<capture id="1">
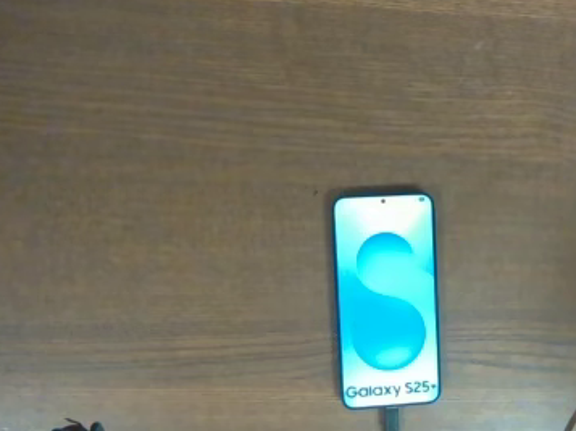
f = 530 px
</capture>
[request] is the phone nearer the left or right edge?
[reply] right
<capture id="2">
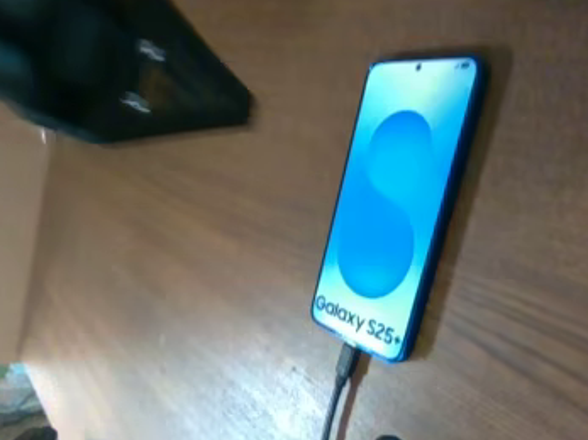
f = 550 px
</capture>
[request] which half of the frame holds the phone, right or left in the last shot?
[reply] right
